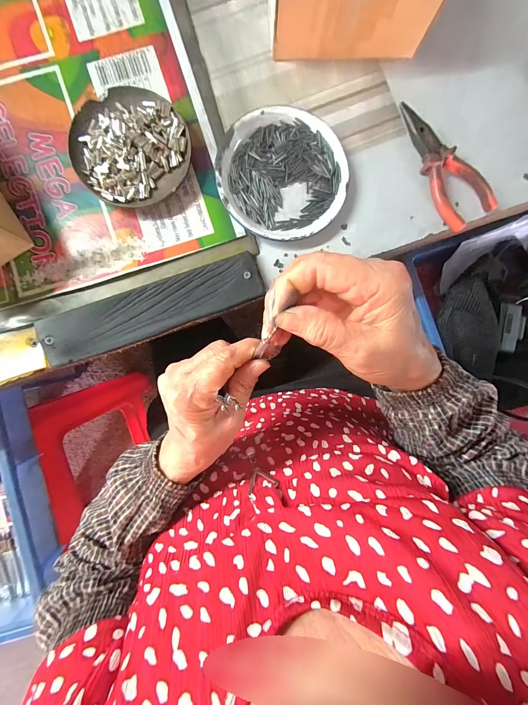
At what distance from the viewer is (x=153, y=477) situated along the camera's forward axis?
234 millimetres

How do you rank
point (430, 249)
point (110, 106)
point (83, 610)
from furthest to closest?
point (430, 249), point (110, 106), point (83, 610)

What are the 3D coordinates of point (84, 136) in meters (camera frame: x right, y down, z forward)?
(-0.176, -0.211, 0.271)

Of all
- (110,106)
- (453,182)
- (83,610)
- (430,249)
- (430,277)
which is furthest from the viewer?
(430,277)

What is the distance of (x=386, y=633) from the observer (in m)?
0.148

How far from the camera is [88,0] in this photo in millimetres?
286

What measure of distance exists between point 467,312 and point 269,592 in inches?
16.32

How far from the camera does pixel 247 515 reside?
228 mm

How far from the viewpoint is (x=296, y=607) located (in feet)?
0.536

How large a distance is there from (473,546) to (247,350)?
187 mm

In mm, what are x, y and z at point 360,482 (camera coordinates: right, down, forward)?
(78, 106, 225)

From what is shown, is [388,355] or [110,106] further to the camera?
[110,106]

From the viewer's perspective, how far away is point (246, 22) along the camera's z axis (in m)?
0.297

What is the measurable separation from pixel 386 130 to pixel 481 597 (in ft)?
1.337

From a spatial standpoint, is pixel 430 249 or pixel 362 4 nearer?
pixel 362 4

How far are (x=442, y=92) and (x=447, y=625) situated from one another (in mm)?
479

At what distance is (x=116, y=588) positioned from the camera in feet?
0.823

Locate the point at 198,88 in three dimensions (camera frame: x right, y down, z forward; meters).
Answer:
(-0.069, -0.279, 0.292)

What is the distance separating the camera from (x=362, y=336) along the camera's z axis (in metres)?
0.164

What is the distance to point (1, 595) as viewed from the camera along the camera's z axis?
0.429m

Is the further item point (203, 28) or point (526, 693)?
point (203, 28)

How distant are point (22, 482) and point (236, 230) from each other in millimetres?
448

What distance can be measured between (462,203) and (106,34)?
41.9 centimetres
